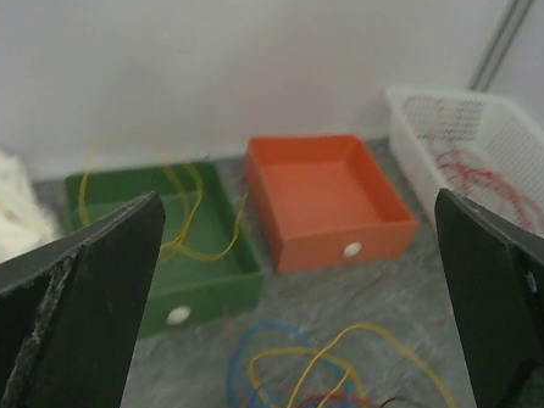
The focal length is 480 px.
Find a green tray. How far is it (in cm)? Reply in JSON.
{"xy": [212, 289], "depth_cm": 47.8}
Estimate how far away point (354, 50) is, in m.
0.745
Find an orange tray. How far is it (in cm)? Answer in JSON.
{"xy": [331, 210], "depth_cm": 69.0}
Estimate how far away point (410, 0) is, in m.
0.728
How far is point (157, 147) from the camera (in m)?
0.705
